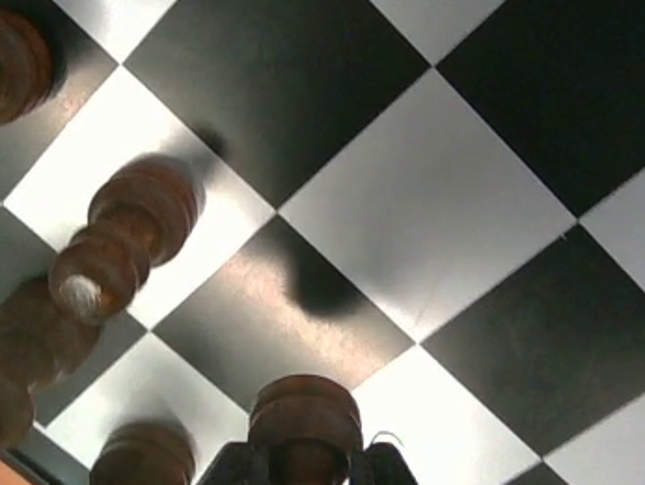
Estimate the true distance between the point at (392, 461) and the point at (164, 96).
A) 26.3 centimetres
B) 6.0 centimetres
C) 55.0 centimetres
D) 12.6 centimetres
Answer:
B) 6.0 centimetres
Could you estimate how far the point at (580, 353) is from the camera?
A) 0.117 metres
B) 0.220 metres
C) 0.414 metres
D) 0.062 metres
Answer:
A) 0.117 metres
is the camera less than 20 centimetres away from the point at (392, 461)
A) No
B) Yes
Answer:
B) Yes
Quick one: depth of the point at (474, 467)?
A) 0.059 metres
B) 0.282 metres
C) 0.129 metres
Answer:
C) 0.129 metres
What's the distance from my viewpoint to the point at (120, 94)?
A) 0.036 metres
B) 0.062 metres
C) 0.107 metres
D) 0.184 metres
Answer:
C) 0.107 metres
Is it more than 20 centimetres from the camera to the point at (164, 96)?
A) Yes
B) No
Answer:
B) No
